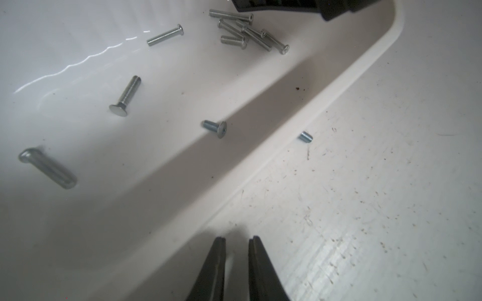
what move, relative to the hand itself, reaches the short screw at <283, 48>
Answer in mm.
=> 42 millimeters to the right; 94 millimeters up; 117 millimeters forward
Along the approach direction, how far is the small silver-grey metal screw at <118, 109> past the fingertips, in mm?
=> 55 millimeters
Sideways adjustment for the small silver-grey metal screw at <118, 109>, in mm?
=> 85 millimeters to the left
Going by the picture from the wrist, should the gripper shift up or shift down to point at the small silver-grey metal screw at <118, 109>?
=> up
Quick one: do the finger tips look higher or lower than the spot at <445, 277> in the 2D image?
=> higher
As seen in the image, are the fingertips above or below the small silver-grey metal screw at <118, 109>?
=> below
